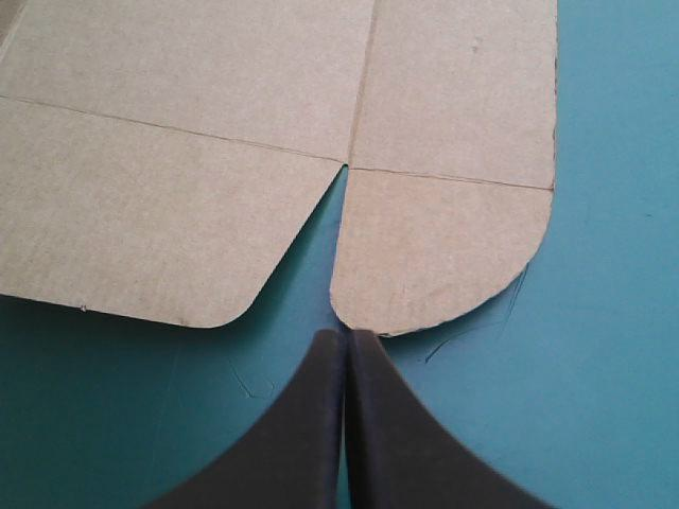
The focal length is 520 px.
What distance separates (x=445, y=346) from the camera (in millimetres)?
217

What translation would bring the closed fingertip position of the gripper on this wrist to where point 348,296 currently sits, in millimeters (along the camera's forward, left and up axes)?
(98, -3, 4)

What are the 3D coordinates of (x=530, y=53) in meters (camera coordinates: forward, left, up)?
(0.270, -0.098, 0.090)

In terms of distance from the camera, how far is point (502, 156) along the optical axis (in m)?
0.25

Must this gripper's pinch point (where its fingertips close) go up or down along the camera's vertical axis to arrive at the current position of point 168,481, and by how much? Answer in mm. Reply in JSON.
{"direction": "down", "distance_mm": 66}

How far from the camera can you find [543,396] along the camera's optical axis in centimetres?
20.7

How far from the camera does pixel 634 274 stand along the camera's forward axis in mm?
223

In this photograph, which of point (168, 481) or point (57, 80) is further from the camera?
point (57, 80)

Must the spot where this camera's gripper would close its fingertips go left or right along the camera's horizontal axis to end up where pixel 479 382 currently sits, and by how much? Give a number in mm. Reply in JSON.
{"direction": "right", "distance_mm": 55}

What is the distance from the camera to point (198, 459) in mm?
208

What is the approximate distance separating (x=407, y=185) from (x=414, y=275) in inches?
1.79

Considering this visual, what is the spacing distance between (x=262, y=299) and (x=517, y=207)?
0.12 meters

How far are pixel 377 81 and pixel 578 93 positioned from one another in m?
0.10

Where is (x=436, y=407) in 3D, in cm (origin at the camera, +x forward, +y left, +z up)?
(20.8, -3.9, -7.0)

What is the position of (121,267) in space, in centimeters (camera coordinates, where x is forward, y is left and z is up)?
(22.9, 9.4, -1.6)

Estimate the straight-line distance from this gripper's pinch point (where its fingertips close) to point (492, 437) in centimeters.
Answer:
11.0

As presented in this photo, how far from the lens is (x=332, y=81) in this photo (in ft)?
0.89

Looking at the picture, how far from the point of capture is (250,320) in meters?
0.23

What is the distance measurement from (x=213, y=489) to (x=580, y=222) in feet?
0.70

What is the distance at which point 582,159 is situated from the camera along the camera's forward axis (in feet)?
0.81

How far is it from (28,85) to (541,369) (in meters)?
0.28

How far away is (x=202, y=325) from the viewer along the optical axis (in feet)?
0.70

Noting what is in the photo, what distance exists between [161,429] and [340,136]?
153 mm
